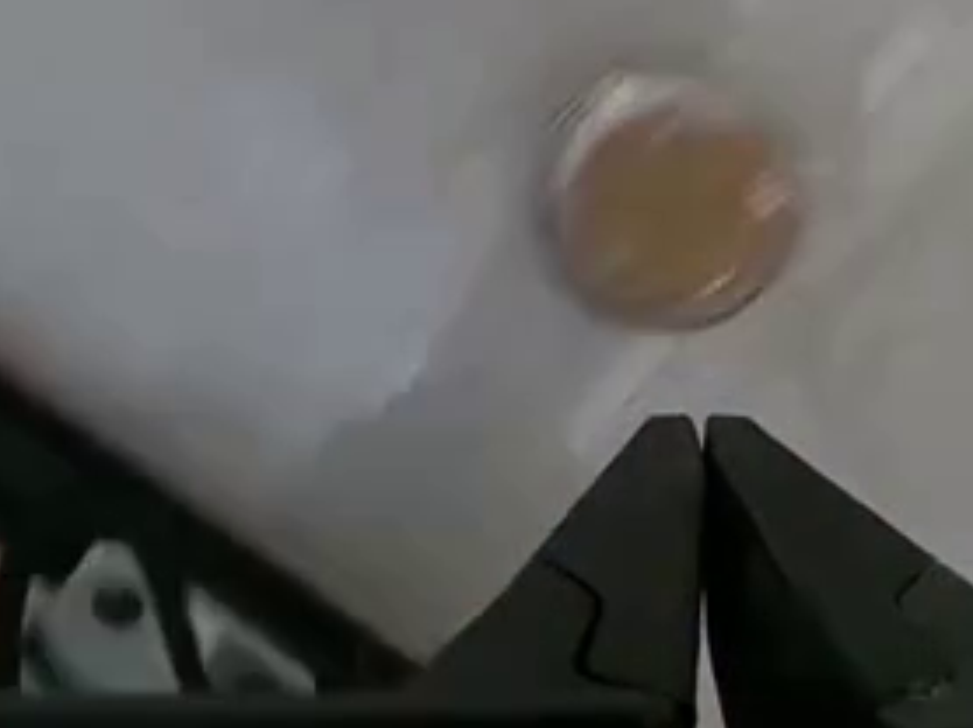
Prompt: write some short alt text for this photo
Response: a blurry wrist-camera view of black gripper jaws over a pale surface with a round orange-brown object on it.

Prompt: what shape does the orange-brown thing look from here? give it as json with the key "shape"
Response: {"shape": "round"}

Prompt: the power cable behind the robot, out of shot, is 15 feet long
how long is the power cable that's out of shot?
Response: the power cable is 15 feet long.

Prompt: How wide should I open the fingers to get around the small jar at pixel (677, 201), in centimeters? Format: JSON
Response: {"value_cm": 5.0}

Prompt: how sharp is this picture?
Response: pretty blurry and low-res

